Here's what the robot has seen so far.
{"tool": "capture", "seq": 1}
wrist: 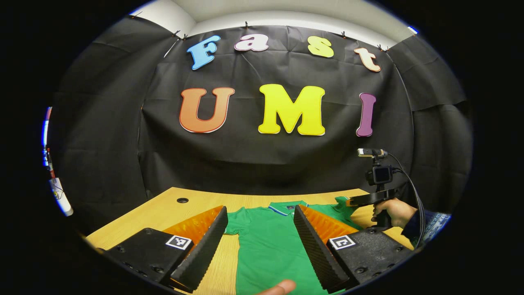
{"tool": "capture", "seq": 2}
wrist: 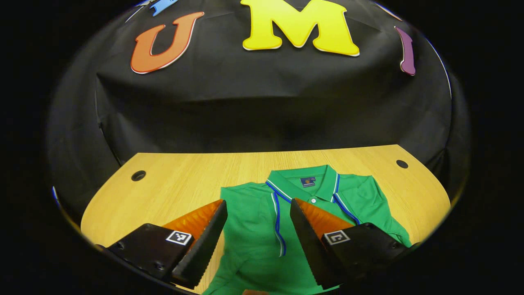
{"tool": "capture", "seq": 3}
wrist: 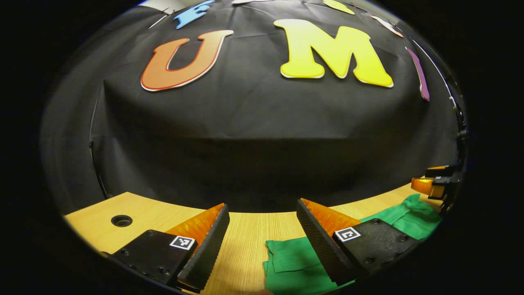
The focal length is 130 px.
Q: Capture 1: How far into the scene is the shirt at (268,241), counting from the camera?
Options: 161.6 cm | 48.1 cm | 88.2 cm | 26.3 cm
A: 26.3 cm
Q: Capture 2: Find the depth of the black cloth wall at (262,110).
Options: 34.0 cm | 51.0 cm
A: 34.0 cm
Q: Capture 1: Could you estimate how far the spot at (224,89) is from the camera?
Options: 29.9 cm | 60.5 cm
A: 60.5 cm
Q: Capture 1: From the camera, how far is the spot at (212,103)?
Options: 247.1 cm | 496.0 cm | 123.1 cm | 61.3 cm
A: 61.3 cm
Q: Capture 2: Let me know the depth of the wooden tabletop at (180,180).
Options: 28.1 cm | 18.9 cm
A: 28.1 cm
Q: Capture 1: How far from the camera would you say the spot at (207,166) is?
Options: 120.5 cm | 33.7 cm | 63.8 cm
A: 63.8 cm
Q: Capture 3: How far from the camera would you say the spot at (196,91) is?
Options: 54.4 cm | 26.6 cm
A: 26.6 cm
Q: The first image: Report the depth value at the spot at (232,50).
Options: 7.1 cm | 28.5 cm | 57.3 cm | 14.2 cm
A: 57.3 cm
